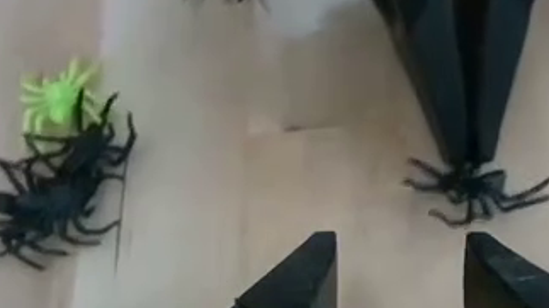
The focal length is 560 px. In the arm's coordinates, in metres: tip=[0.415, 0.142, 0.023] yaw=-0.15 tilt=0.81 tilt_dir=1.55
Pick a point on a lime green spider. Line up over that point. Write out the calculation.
Lime green spider: pixel (62, 92)
Where the gripper would land: (417, 291)
Offset right in the image: about -0.099 m
Offset up in the image: about 0.057 m
Image right, in the arm's axes = (cos(yaw), sin(yaw)) = (cos(-0.15), sin(-0.15)) = (0.989, -0.149)
Image up, in the arm's axes = (-sin(yaw), cos(yaw)) = (0.149, 0.989)
Move = offset right * image right + offset up * image up = -0.099 * (0.989, -0.149) + 0.057 * (0.149, 0.989) = (-0.089, 0.071) m
New position = tip + move = (0.415, 0.142) + (-0.089, 0.071) = (0.326, 0.213) m
Distance to move = sqrt((-0.089)^2 + 0.071^2) = 0.114 m
Lined up before moving (within 0.02 m)? 0.114 >= 0.02, so no
